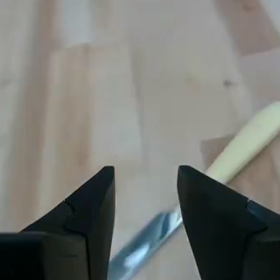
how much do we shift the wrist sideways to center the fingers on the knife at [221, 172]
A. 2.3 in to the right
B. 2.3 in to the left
A
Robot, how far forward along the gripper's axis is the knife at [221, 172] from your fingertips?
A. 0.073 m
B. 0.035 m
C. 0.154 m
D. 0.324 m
A
